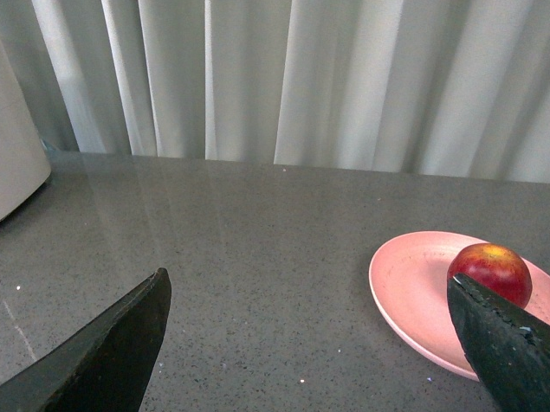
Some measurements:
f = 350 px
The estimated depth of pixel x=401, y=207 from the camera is 595 millimetres.
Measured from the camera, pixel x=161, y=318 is 95 millimetres away.
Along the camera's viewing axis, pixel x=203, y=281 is 438 millimetres out.
